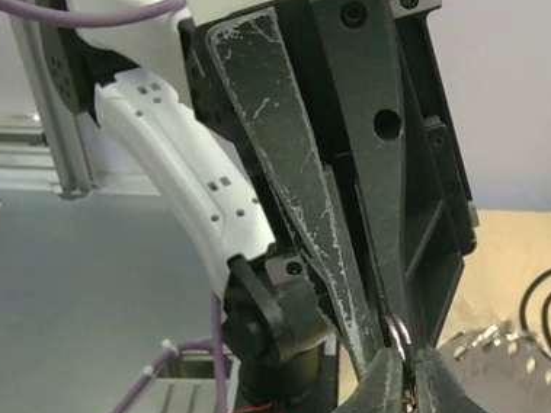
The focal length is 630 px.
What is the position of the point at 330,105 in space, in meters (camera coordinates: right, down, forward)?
(0.017, -0.030, 0.189)

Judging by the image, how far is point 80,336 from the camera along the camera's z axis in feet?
2.013

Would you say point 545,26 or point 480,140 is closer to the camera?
point 545,26

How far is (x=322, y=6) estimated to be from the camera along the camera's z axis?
184 millimetres

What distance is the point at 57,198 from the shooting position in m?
0.783

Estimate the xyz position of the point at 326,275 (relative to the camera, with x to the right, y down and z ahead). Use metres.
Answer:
(0.014, 0.019, 0.174)

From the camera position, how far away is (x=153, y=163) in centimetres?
51.3

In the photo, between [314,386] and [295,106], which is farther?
[314,386]

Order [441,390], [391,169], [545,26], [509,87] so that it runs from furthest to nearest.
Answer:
[509,87], [545,26], [391,169], [441,390]

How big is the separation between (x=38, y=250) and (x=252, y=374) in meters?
0.311

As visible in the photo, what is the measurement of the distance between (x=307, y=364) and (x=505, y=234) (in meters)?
0.324

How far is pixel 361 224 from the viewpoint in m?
0.179

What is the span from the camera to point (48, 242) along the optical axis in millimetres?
723

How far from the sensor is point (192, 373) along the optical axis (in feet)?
1.868

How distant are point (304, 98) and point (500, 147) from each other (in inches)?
22.60

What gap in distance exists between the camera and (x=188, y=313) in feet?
2.051

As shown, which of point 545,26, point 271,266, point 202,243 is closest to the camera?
point 271,266

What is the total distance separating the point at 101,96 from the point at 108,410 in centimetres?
25.1

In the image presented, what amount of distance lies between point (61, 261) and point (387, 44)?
57.8cm

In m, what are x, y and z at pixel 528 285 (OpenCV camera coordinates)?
(0.266, 0.084, 0.629)

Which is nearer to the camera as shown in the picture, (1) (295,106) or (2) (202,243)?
(1) (295,106)

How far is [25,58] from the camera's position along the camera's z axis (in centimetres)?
70.9
